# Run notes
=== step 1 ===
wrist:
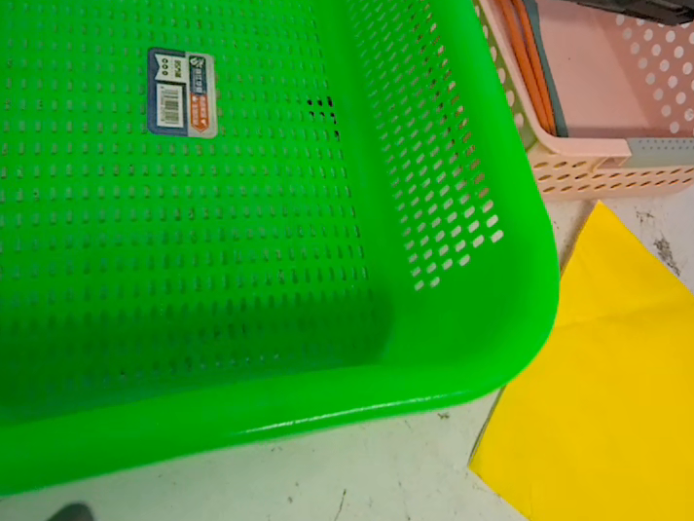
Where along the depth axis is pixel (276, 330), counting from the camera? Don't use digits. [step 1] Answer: thirteen inches
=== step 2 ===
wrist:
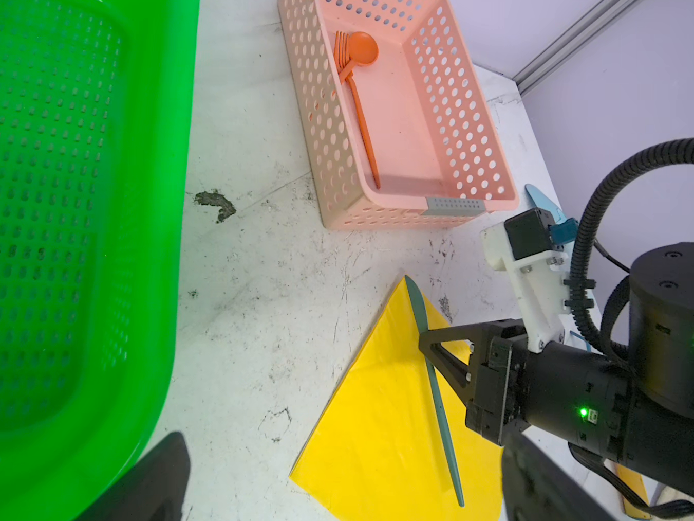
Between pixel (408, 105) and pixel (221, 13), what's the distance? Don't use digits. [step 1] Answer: five inches
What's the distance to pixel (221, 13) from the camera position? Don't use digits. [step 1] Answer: sixteen inches
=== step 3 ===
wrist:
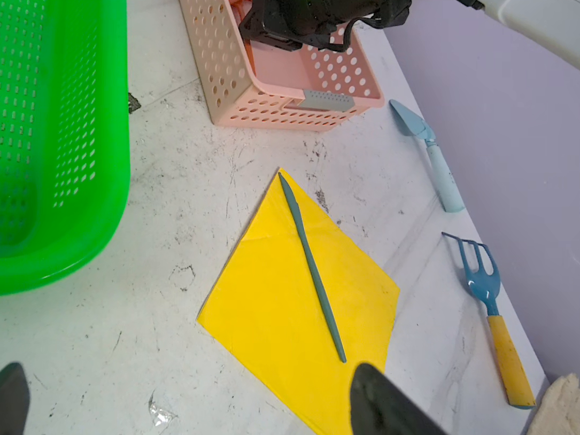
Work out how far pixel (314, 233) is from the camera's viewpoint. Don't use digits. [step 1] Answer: fourteen inches
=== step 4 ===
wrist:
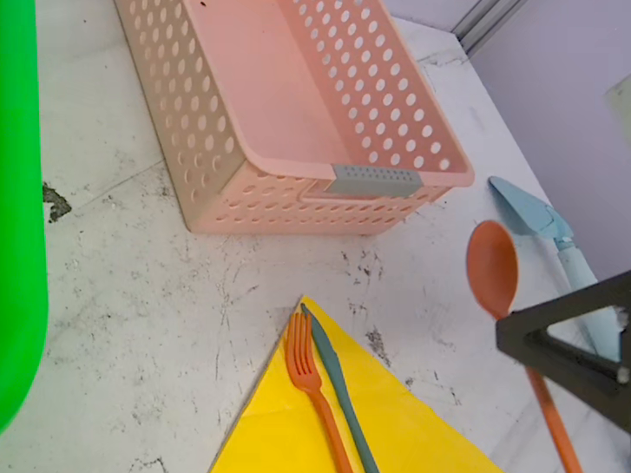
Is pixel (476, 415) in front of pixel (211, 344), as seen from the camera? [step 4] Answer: no
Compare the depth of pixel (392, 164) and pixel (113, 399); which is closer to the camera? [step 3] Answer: pixel (113, 399)
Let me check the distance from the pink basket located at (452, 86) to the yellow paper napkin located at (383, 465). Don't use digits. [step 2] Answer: sixteen inches
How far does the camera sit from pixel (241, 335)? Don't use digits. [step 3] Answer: thirteen inches
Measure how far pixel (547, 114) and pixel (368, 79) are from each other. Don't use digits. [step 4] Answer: fourteen inches
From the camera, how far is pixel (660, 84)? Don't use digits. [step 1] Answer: nineteen inches
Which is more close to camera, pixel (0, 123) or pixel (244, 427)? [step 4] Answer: pixel (0, 123)
